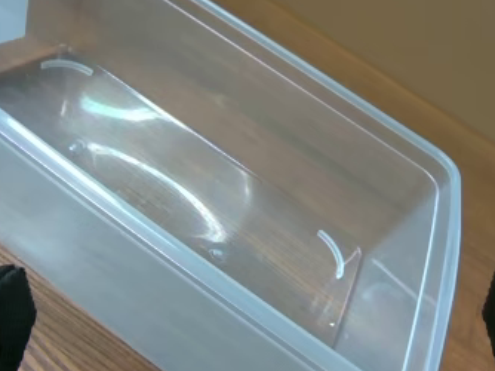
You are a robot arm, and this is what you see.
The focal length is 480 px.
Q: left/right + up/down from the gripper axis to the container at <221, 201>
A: Go 30 mm left and 130 mm down.
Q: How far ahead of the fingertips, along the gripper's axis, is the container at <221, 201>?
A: That'd be 210 mm.
